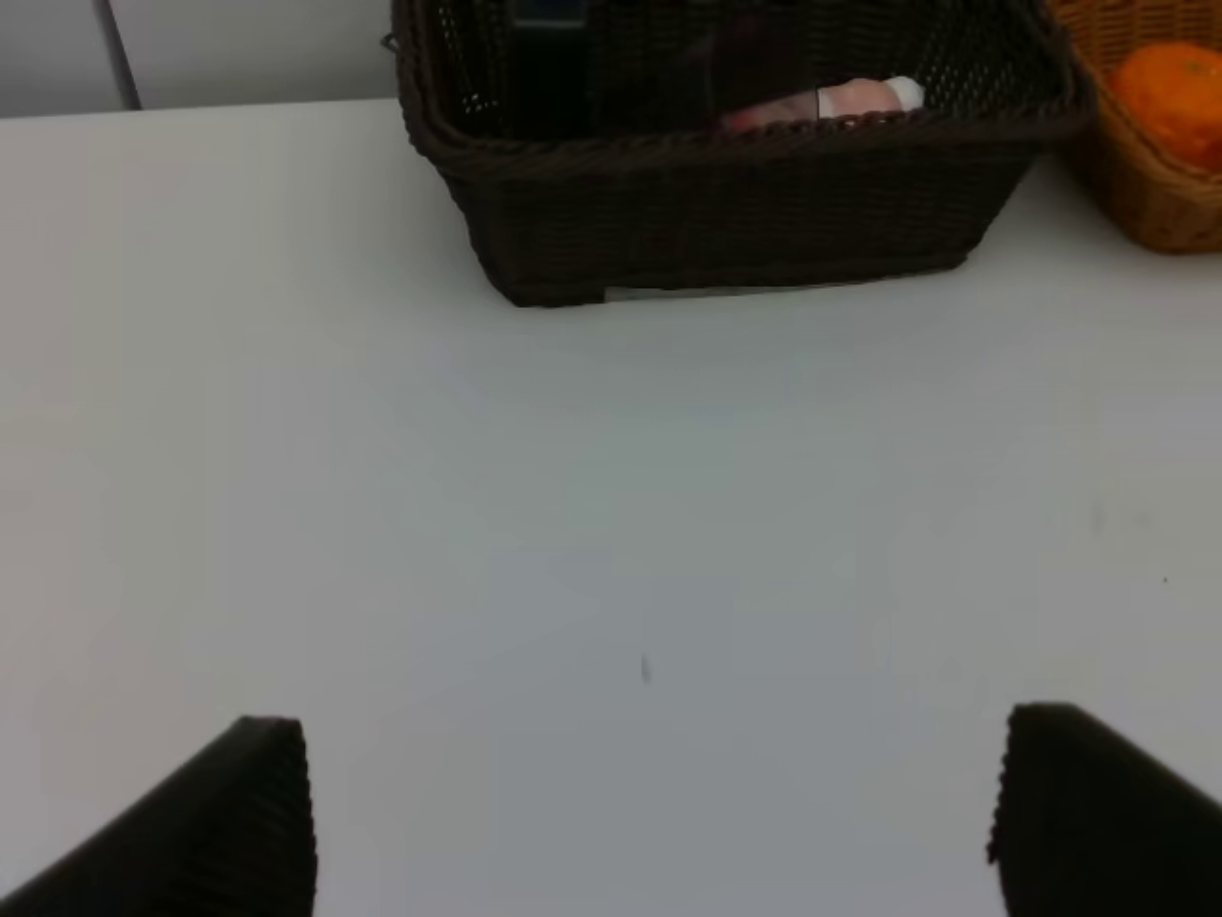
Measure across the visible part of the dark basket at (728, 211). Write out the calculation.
Physical span ~ 25.9 cm
Edge pixels: (419, 153), (1037, 153)
Span in the image = 1037 - 419 = 618 px
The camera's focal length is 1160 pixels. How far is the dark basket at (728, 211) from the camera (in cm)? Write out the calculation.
Distance from the camera = focal length * physical span / span in the image = 1160 * 25.9 / 618 = 48.6 cm
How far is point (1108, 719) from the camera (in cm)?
41.8
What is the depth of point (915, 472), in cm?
49.1
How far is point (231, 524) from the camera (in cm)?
46.3
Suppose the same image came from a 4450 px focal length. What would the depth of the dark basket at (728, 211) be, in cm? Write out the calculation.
Distance from the camera = focal length * physical span / span in the image = 4450 * 25.9 / 618 = 186.5 cm
